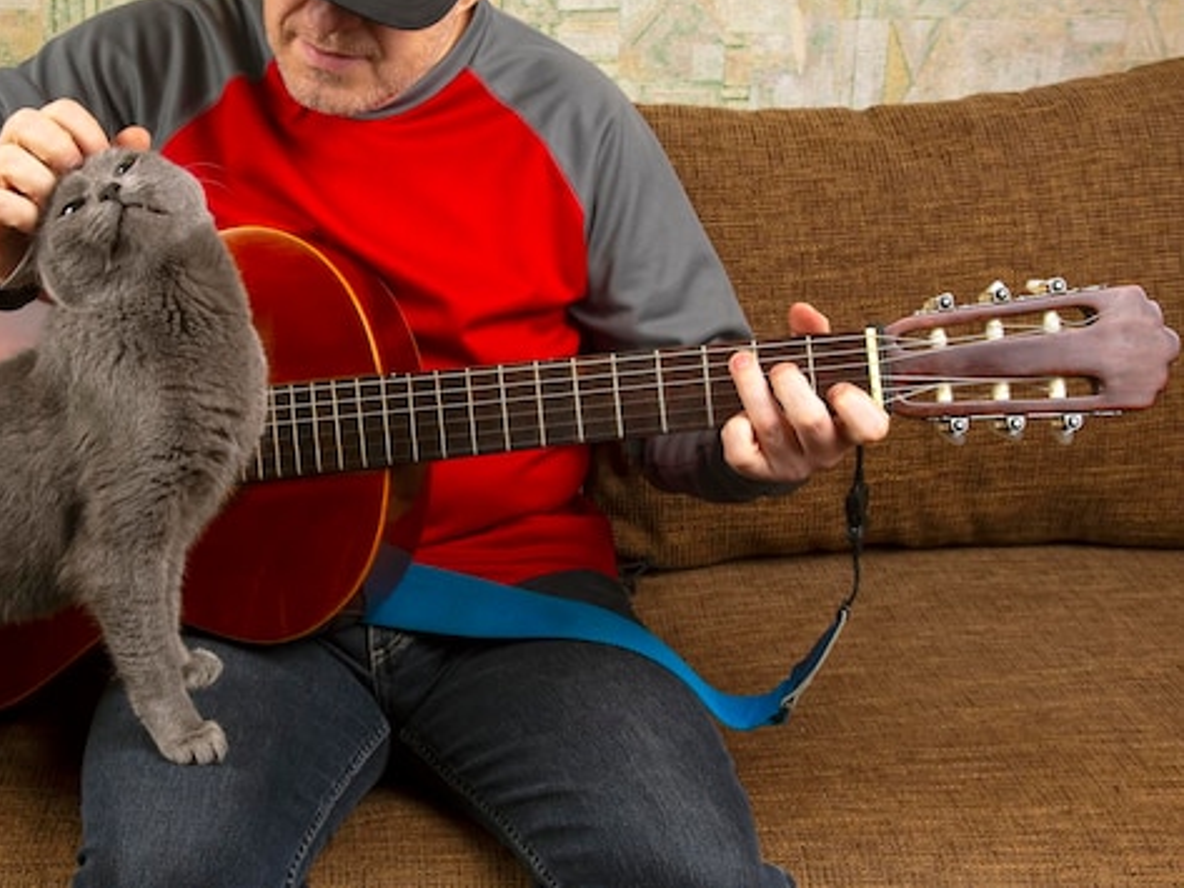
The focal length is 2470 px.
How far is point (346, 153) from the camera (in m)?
1.906
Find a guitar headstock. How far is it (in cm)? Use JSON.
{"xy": [1030, 356], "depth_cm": 163.6}
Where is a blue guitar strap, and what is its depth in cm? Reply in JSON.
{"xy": [599, 624], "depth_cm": 181.3}
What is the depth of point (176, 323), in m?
1.549
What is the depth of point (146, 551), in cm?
158.8
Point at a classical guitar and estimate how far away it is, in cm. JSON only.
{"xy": [416, 418], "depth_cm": 177.1}
